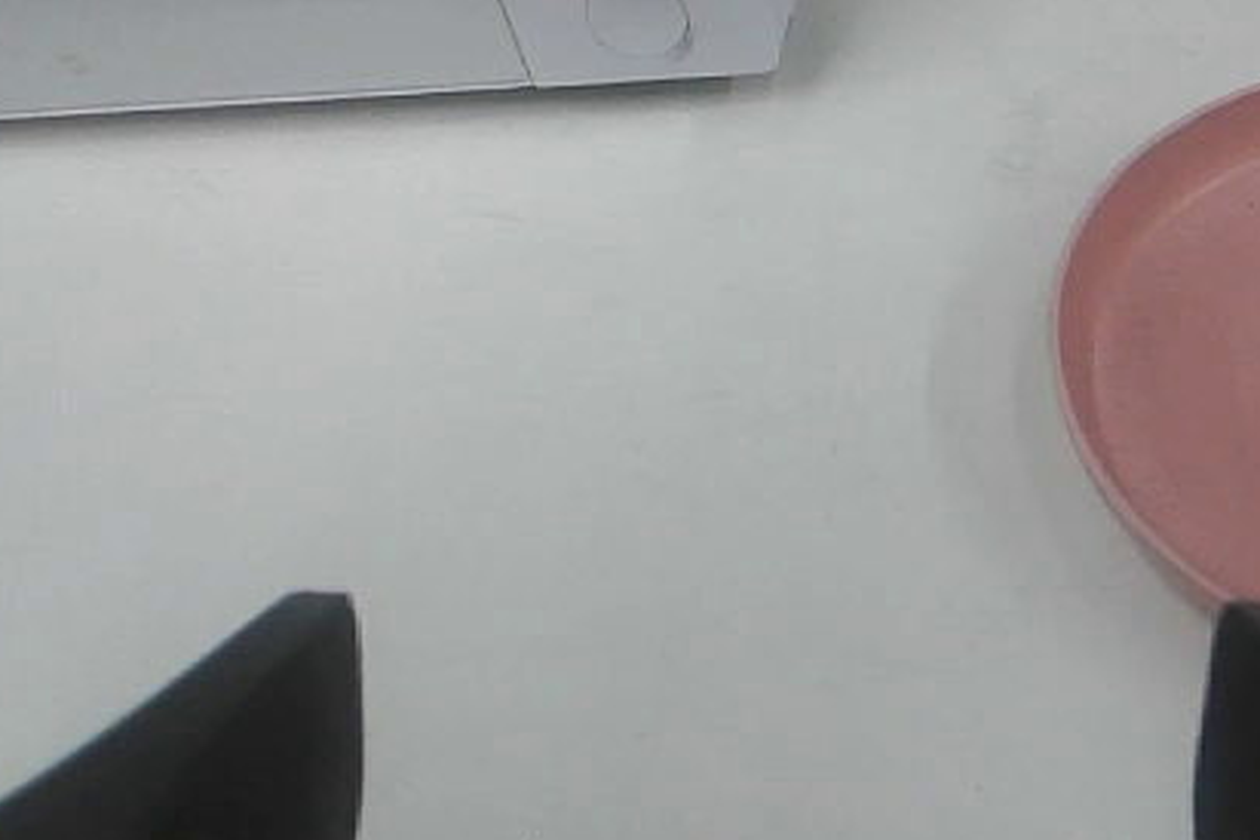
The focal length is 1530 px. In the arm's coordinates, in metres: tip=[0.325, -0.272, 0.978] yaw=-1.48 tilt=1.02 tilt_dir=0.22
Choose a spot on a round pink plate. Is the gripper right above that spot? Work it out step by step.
Round pink plate: at (1249, 369)
Going straight down, the gripper lands: below the picture
Offset right in the picture ≈ 0.085 m
Offset up in the picture ≈ 0.194 m
Picture right, in the arm's axes = (cos(yaw), sin(yaw)) = (cos(-1.48), sin(-1.48)) = (0.091, -0.996)
Picture up, in the arm's axes = (-sin(yaw), cos(yaw)) = (0.996, 0.091)
Move = offset right · picture right + offset up · picture up = 0.085 · (0.091, -0.996) + 0.194 · (0.996, 0.091) = (0.201, -0.067) m
Goal = tip + move = (0.325, -0.272) + (0.201, -0.067) = (0.526, -0.339) m
Distance to move = √(0.201² + (-0.067)²) = 0.212 m
Lined up (within 0.02 m)? 0.212 ≥ 0.02, so no
